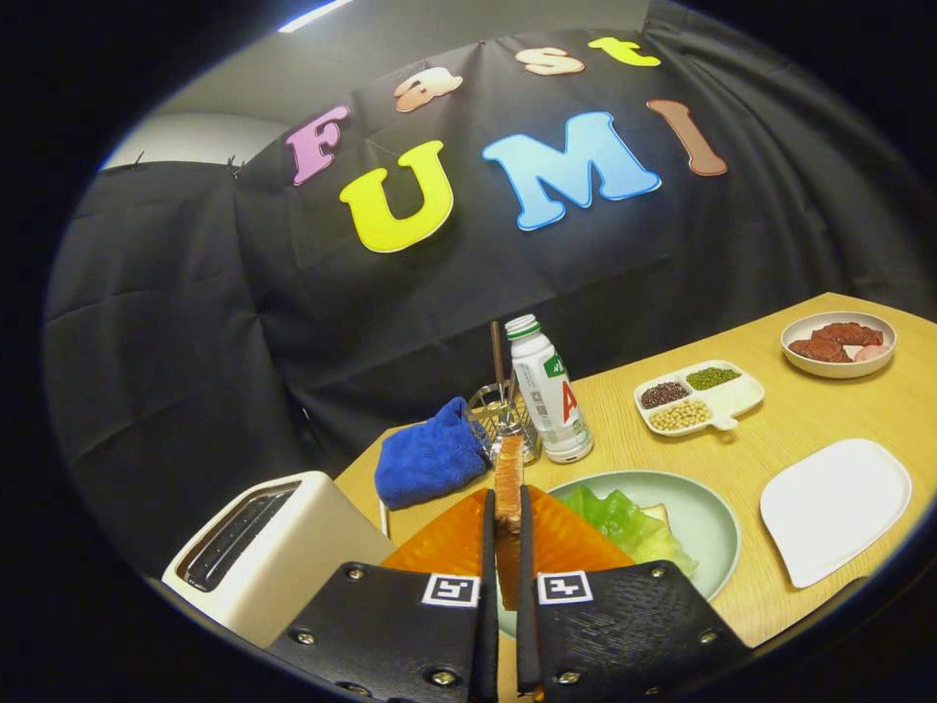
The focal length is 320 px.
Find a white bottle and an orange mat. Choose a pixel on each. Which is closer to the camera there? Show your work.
White bottle: at (549, 391), depth ≈ 35.8 cm
Orange mat: at (453, 542), depth ≈ 9.1 cm
Comparison: 9.1 < 35.8
Answer: orange mat
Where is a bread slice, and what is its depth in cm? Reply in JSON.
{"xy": [655, 512], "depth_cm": 20.6}
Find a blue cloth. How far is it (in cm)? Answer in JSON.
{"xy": [428, 459], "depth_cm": 40.1}
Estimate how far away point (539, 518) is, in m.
0.110
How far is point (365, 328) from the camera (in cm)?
76.9
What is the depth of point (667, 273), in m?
0.620
